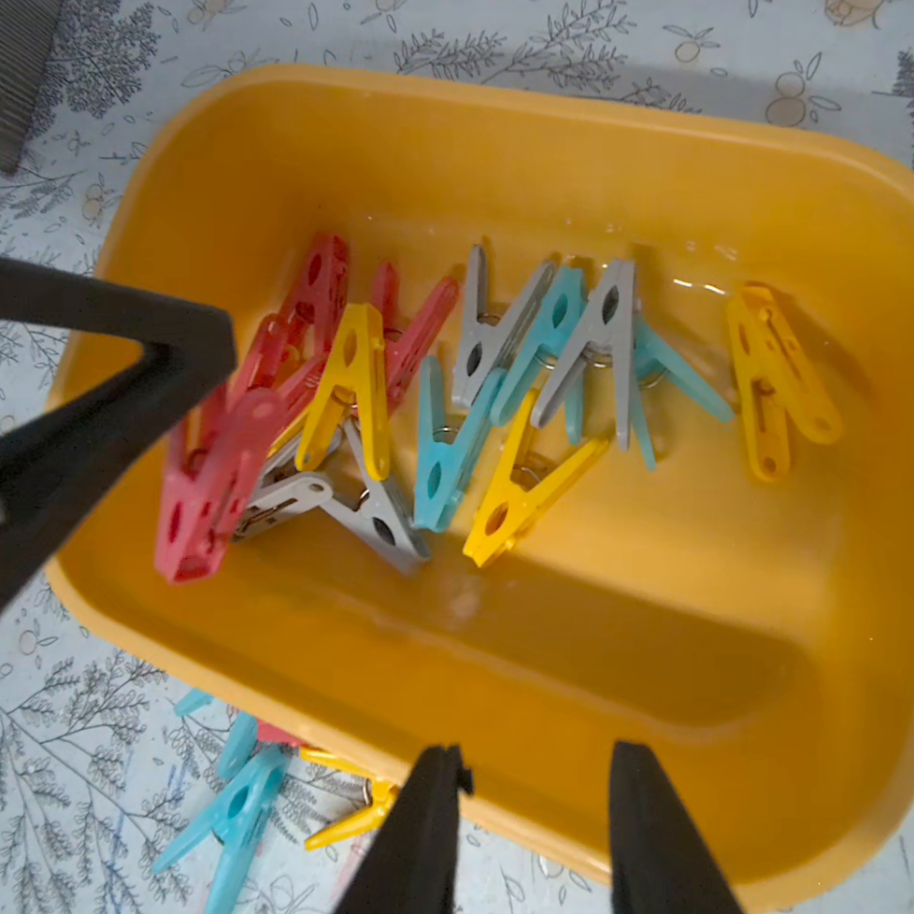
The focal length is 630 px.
How far away from the viewer does the centre-frame yellow-orange plastic tub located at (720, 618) sit in cm? No need to be exact.
That's 20 cm.
How far away from the viewer does the red clothespin located at (314, 302) sit in cm? No need to be exact.
That's 24 cm.
How far away from the viewer does the yellow clothespin located at (776, 380) sit in cm? No need to be exact.
That's 19 cm.
